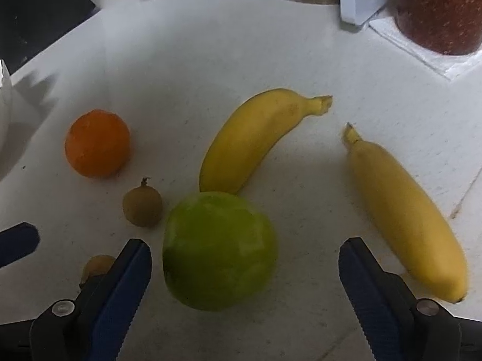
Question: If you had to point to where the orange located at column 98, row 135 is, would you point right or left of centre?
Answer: left

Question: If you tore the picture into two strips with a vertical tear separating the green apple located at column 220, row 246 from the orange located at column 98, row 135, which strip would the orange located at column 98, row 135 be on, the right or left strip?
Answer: left

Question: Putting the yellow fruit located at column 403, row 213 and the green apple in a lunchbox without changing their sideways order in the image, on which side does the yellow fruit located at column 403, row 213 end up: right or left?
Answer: right

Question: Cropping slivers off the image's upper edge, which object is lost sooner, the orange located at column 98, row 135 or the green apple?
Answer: the orange

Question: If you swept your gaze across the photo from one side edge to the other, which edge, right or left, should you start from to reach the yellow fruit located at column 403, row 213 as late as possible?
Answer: left

